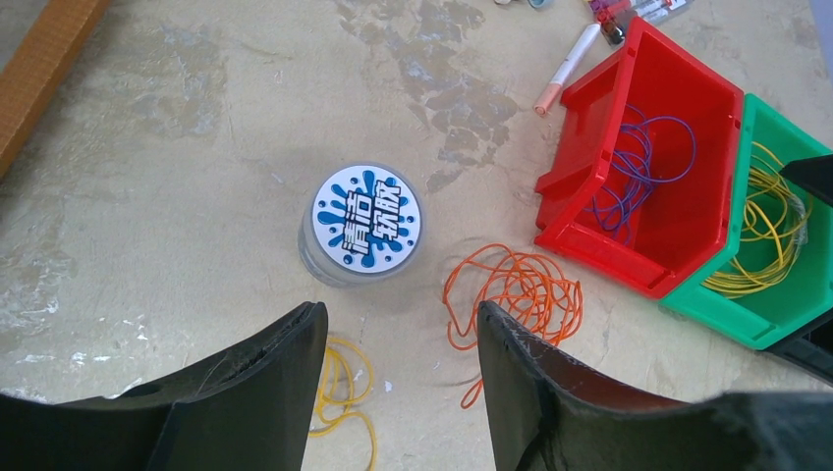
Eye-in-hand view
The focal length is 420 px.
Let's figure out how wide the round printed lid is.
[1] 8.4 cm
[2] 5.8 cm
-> 2
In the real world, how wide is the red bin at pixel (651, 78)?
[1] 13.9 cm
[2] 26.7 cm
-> 1
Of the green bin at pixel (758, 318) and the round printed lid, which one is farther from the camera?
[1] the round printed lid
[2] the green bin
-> 2
